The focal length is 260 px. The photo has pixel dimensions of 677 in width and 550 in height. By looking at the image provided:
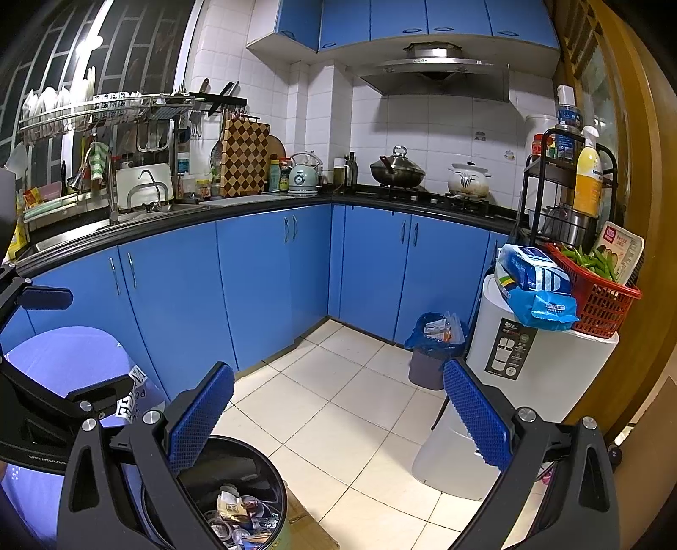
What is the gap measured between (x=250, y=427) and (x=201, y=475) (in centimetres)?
59.5

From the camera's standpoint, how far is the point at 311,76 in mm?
1410

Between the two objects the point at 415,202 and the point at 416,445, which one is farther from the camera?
the point at 415,202

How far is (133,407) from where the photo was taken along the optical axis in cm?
27.9

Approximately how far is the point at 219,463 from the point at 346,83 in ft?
6.971

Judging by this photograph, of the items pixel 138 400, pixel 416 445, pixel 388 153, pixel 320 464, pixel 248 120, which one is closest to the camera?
pixel 138 400

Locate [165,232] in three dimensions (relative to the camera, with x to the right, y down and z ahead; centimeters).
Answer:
(-54.4, -17.2, 67.4)

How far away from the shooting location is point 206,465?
1.071ft

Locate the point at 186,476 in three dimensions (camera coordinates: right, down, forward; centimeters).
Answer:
(-26.8, 33.6, 30.7)

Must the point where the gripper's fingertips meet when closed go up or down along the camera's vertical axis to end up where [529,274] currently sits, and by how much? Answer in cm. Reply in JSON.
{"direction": "up", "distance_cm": 5.8}

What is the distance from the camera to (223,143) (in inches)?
41.80

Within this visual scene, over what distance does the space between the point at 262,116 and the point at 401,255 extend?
1.244 m

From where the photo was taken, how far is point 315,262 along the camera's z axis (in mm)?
1374

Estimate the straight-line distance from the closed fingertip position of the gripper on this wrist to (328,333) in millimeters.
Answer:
1426

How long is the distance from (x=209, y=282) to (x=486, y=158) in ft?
5.319

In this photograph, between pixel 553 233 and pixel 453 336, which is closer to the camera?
pixel 553 233

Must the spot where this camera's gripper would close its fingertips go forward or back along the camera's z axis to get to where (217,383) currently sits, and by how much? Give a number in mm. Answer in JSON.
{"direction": "back", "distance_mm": 31}

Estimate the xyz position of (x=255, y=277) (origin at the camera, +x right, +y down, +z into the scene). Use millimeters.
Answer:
(-348, -40, 1050)

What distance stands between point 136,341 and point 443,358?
117.7 centimetres

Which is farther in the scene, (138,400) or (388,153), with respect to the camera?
(388,153)

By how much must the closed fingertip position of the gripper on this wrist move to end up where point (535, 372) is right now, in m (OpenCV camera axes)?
(0.393, 0.136, 0.259)

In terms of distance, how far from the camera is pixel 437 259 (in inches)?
44.59

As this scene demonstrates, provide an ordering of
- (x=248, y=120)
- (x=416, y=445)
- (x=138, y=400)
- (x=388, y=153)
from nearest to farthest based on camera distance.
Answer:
(x=138, y=400)
(x=416, y=445)
(x=248, y=120)
(x=388, y=153)

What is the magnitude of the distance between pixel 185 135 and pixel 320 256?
97.1 centimetres

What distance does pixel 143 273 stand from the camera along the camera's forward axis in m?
0.638

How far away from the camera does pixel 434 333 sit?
1053mm

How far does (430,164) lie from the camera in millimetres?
1471
